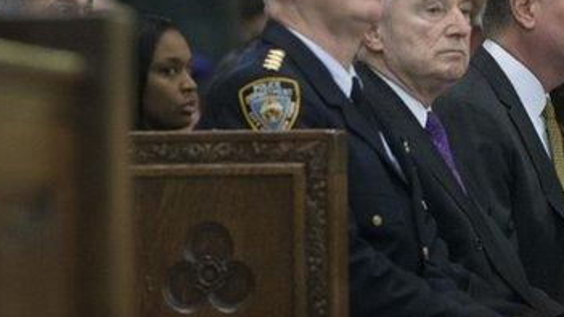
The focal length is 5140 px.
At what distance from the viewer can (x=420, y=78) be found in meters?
10.8

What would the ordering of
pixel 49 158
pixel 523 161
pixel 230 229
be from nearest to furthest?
pixel 49 158
pixel 230 229
pixel 523 161

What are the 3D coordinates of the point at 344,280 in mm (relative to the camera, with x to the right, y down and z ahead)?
(107, 208, 8751)

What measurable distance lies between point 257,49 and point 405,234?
585 millimetres

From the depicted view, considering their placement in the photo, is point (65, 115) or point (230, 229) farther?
point (230, 229)

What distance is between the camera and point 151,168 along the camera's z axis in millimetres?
8694

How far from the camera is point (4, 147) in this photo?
5127mm

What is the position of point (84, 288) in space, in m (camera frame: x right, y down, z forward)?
(-0.21, 0.14, 5.38)

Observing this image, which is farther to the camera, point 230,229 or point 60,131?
point 230,229

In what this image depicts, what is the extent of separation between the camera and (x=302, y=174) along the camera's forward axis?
8688 mm

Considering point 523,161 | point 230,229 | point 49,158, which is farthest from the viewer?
point 523,161

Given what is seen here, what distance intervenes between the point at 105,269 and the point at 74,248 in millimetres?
42

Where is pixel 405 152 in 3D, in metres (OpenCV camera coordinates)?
(0.23, -0.01, 9.77)

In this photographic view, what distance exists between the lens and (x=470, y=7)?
445 inches

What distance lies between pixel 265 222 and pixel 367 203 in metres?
0.73

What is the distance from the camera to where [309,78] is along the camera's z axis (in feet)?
31.7

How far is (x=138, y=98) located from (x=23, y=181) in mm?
6358

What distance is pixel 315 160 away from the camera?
28.5ft

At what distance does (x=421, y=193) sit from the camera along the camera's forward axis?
32.4 ft

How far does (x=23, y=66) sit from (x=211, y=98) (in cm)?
442

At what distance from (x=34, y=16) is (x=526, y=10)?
21.5ft

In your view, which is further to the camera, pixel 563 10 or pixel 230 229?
pixel 563 10

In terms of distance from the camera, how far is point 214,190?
28.5 feet
